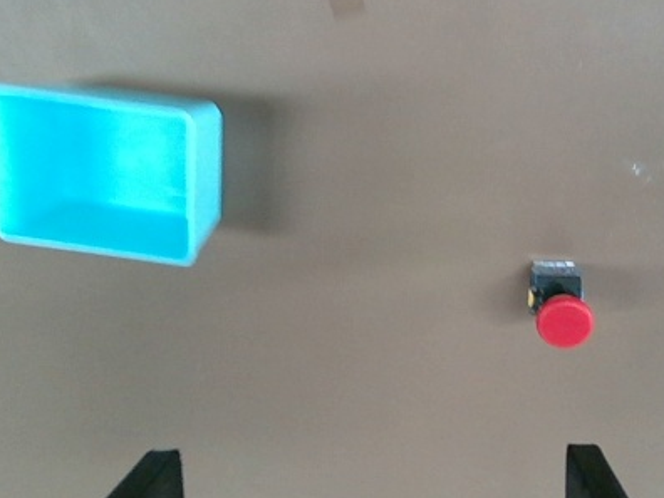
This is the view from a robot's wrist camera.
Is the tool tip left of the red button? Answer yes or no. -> yes
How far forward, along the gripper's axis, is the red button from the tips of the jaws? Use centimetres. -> 27.2
